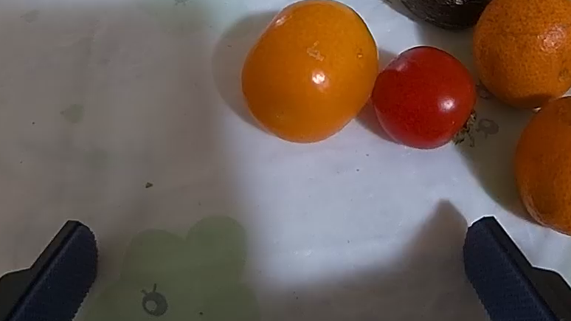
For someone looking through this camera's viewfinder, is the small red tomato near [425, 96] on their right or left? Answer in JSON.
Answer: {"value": "right"}
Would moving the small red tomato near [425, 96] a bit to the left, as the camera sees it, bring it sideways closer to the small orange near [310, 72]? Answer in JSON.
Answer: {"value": "yes"}
